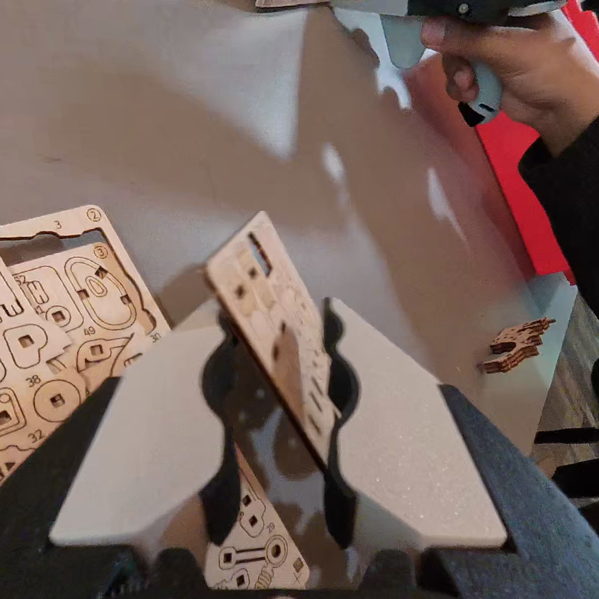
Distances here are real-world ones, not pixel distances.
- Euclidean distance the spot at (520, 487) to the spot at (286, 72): 27 cm
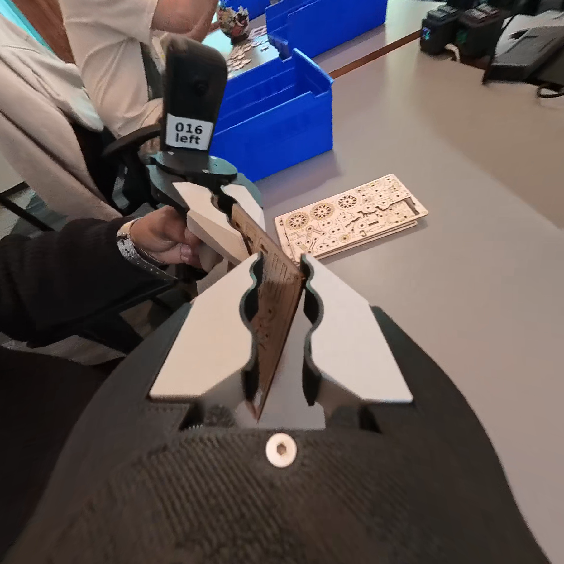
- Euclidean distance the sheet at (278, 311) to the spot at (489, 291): 22 cm
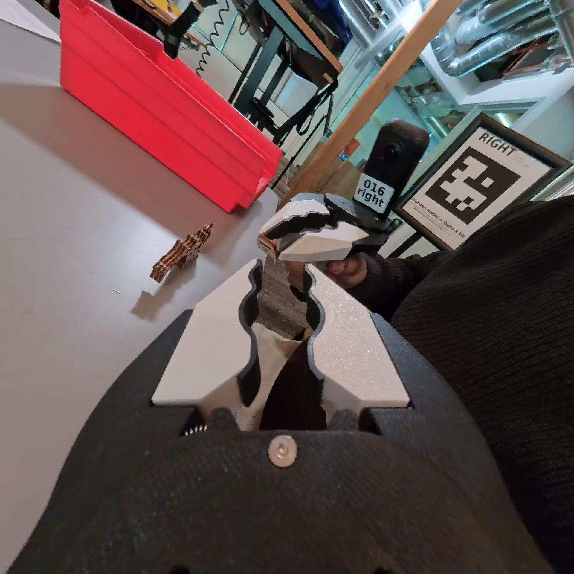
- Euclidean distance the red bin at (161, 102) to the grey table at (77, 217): 21 cm
